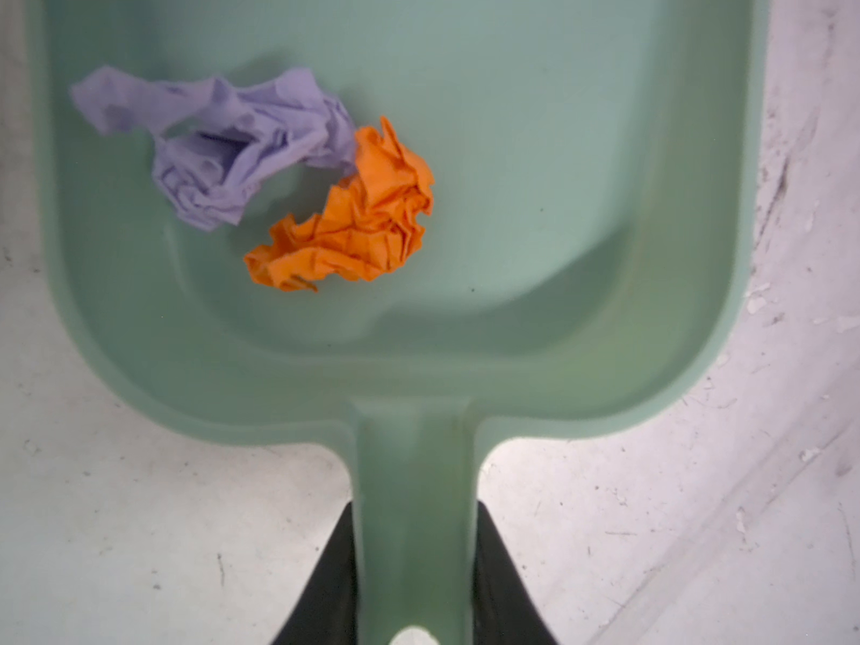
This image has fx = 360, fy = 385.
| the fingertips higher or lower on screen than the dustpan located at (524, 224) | lower |
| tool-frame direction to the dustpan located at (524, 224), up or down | up |
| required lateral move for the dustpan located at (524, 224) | right |
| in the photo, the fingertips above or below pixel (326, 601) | above |
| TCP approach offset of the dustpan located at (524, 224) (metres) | 0.037 |
